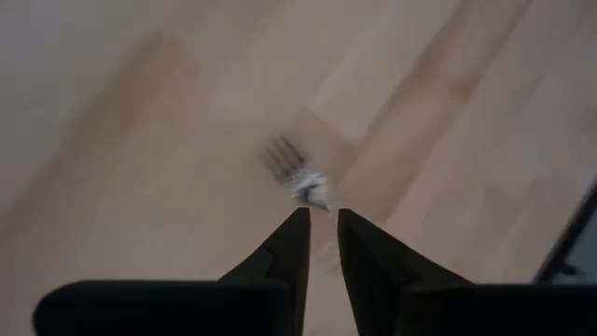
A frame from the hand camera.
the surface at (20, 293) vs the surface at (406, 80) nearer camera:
The surface at (20, 293)
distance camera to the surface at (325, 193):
20.0 centimeters
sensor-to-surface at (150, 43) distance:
16.6 centimeters
